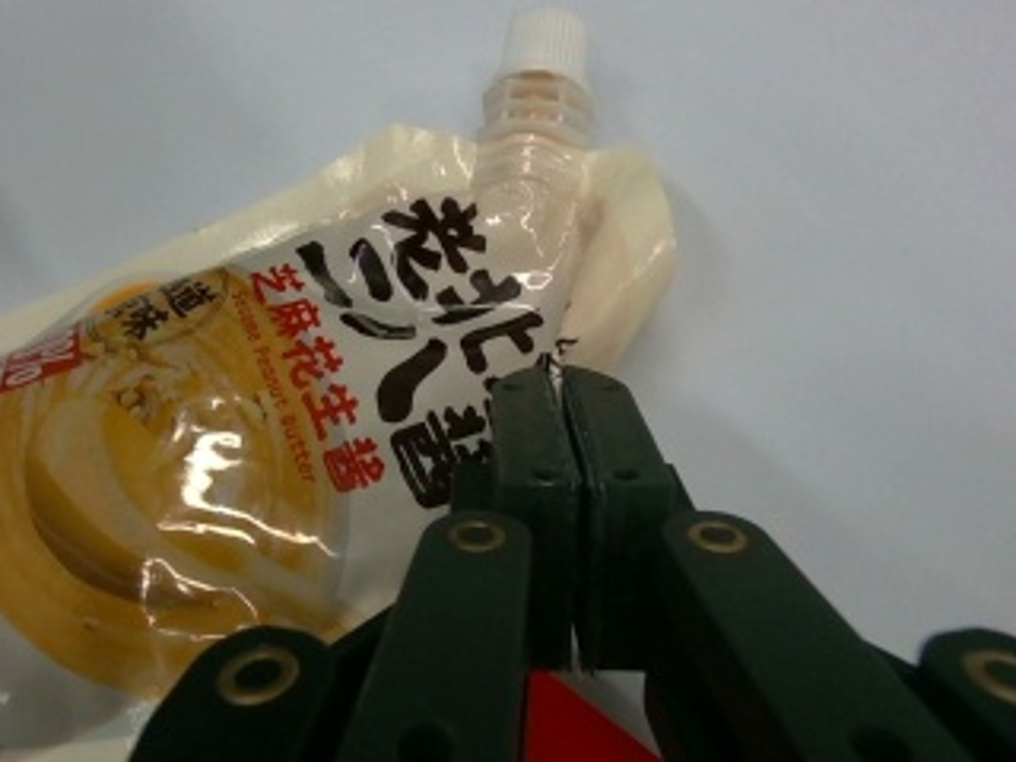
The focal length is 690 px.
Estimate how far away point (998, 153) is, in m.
0.14
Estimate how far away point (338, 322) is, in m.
0.11
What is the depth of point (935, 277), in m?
0.13
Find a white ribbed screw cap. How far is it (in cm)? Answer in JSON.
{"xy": [547, 39], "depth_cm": 11.6}
